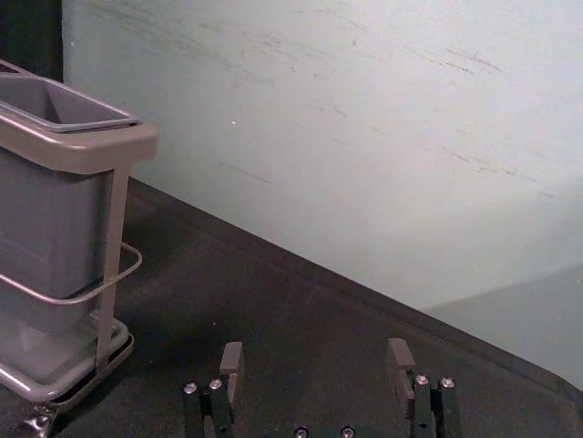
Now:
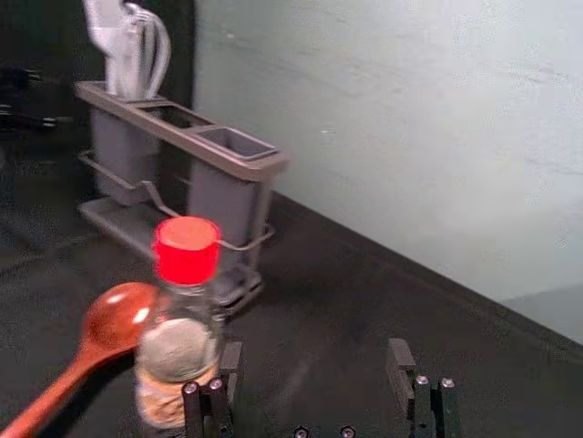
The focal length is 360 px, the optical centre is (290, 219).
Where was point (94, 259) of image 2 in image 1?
out of view
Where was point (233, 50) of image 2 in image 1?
[116, 17]
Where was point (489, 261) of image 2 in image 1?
[418, 267]
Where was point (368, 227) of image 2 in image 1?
[288, 234]
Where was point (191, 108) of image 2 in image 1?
hidden
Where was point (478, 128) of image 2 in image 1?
[406, 120]
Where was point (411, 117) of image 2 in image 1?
[333, 106]
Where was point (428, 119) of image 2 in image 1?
[352, 110]
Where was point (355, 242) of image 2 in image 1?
[276, 259]
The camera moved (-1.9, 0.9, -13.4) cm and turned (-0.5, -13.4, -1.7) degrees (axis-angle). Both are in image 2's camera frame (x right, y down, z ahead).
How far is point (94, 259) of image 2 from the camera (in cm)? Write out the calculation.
Same point in image 1: out of view, so can't triangulate
Depth ~ 38.2 cm
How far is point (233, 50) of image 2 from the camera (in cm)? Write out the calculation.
Same point in image 1: (116, 17)
Lens distortion: small
Without the rotation = (116, 17) rotated by (0.5, 13.4, 1.7) degrees = (216, 25)
Shift in y = 25 - 50 = -25 px
Pixels from centre = 25 - 219 = -194 px
Depth = (focal length * move down - pixels from centre * move ahead) / shift = (360 * 0.9 - (-194) * (-13.4)) / (-25) = (324 - 2599.6) / (-25) = -2275.6 / (-25) = 91.0 cm
